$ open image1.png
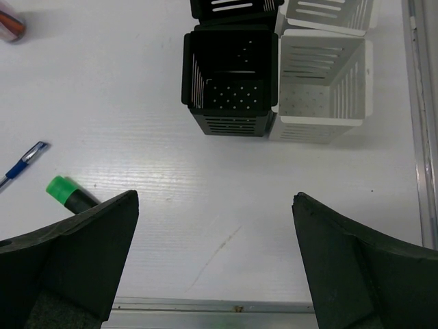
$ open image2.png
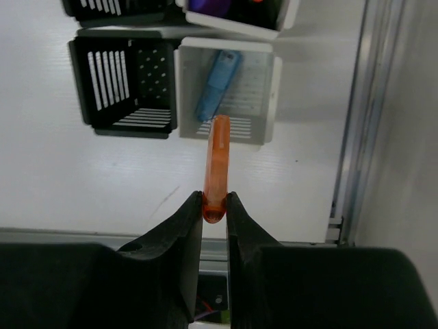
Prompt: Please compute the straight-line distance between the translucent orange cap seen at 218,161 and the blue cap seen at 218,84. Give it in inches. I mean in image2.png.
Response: 6.0

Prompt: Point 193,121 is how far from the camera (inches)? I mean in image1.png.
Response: 13.6

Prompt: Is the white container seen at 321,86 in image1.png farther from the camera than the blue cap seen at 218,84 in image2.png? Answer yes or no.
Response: Yes

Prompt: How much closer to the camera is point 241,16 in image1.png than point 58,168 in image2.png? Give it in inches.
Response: 5.4

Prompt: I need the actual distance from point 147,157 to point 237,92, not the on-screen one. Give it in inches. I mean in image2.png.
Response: 5.9

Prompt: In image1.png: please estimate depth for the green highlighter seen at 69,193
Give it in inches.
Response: 13.1

